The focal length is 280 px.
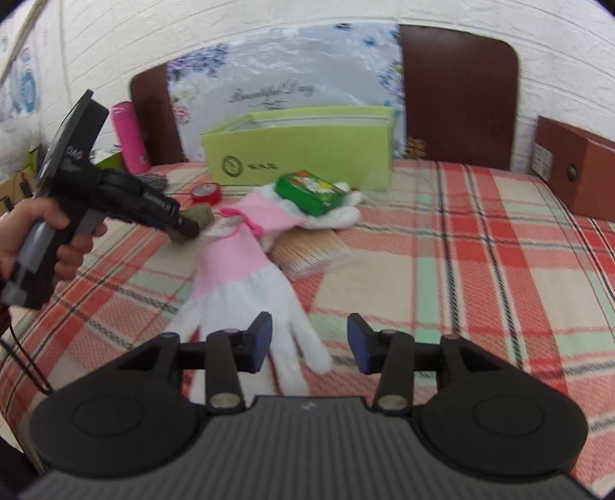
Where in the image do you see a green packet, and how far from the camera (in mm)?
(309, 191), 300 mm

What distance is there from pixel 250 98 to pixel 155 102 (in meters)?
0.270

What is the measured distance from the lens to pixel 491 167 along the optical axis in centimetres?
42.5

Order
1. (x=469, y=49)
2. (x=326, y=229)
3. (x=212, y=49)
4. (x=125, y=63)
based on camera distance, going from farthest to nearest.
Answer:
(x=125, y=63) > (x=212, y=49) > (x=469, y=49) > (x=326, y=229)

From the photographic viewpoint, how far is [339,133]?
1.088 feet

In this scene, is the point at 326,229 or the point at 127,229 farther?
the point at 127,229

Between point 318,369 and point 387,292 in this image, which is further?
point 387,292

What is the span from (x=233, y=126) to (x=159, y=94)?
269mm

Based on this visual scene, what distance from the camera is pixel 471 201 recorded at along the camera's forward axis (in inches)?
12.76

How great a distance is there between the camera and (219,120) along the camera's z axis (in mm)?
537

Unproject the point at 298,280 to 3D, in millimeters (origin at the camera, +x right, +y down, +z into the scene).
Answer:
(-8, 27, 248)

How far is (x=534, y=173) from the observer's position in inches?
15.30

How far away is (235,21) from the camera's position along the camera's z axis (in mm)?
420

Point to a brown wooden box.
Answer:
(577, 162)

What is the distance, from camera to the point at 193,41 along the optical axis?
463 millimetres

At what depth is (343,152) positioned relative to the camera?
34.6cm

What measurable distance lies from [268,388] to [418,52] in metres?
0.497

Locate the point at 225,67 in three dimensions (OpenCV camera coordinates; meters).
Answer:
(-0.162, -0.356, 0.463)

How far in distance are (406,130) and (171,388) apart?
50.1cm
